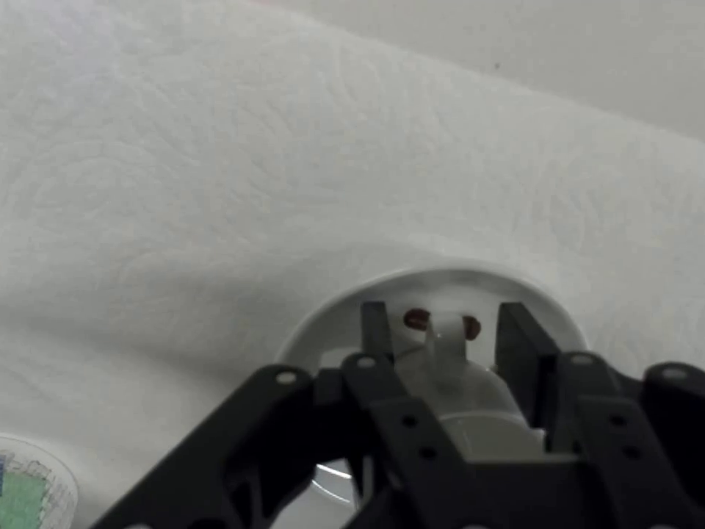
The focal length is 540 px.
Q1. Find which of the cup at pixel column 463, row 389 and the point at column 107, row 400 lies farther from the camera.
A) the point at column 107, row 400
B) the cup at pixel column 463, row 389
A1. A) the point at column 107, row 400

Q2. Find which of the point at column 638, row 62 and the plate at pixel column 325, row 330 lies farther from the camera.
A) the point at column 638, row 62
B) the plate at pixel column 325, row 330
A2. B) the plate at pixel column 325, row 330

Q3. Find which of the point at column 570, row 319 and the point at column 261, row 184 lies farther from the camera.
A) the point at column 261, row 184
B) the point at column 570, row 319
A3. B) the point at column 570, row 319

